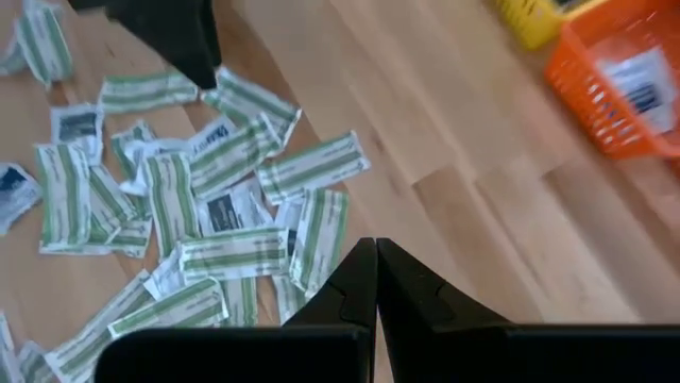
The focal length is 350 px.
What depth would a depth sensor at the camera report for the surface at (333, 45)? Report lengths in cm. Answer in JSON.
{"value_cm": 30.1}
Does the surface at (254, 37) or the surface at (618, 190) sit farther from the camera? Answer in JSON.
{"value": "surface at (254, 37)"}
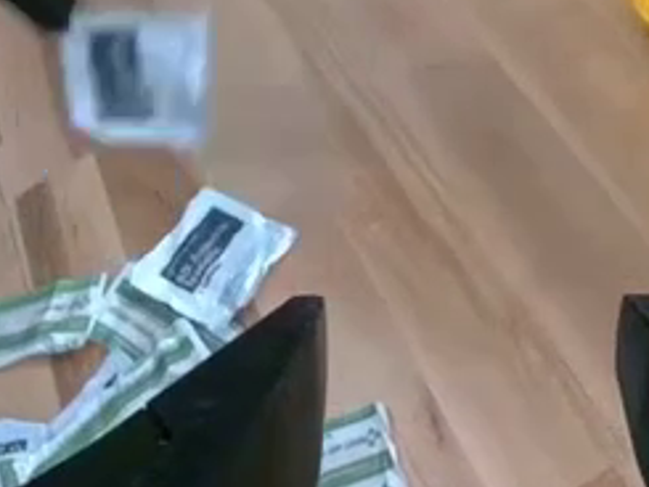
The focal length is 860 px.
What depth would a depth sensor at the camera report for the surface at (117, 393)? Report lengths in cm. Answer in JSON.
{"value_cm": 34.6}
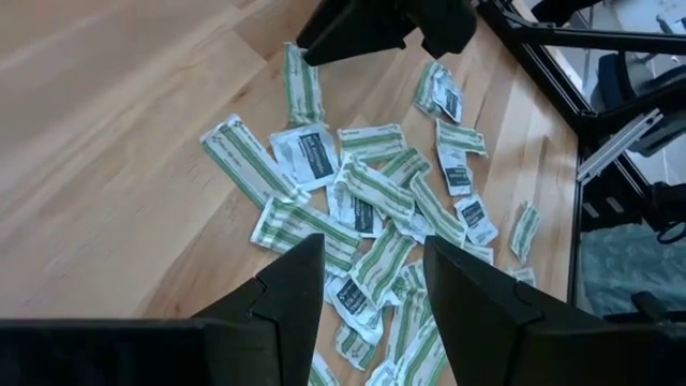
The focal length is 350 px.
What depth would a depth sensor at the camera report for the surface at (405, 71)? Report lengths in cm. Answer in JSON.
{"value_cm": 39.3}
